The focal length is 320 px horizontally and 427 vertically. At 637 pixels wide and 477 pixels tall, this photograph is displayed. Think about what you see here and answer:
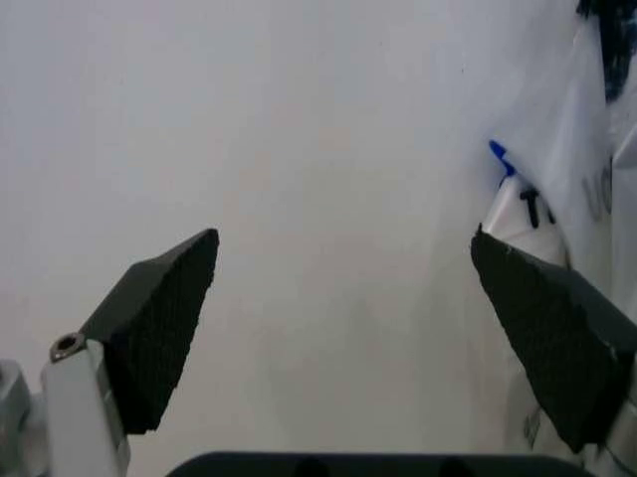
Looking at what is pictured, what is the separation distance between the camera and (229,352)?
372 mm

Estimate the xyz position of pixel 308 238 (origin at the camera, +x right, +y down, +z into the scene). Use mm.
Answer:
(-9, -3, 358)

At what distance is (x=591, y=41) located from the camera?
0.317 meters

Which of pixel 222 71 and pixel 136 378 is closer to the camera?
pixel 136 378

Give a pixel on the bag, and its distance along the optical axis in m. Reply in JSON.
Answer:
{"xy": [567, 170], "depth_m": 0.316}

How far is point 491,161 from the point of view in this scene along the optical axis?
0.357m

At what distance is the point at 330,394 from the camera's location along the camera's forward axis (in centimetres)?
39.0

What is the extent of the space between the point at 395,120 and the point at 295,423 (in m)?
0.289

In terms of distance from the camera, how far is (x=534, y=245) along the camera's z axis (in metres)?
0.316

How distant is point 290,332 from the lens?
1.226 feet

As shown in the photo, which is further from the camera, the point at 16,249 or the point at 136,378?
the point at 16,249

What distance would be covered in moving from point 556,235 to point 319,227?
0.235 meters

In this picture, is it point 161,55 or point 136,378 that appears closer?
point 136,378

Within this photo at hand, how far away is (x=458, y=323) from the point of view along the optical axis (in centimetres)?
38.5

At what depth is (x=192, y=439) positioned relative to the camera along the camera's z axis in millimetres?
386

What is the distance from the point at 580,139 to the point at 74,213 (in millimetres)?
522

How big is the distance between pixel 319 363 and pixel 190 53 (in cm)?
28.6

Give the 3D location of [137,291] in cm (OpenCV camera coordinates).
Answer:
(-4.6, 0.9, 8.3)
